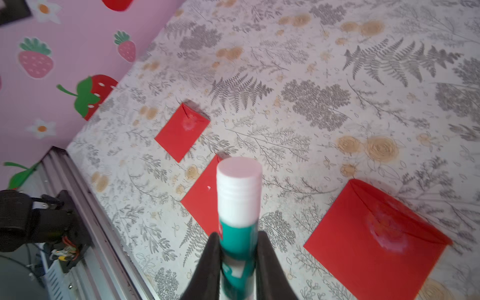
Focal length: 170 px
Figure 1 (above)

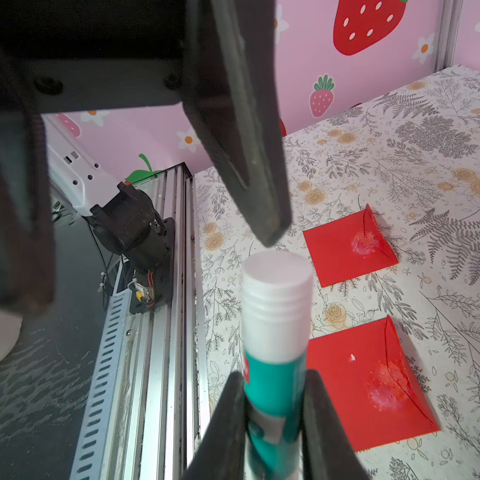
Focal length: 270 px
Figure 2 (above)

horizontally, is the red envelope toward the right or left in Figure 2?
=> Right
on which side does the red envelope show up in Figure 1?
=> Right
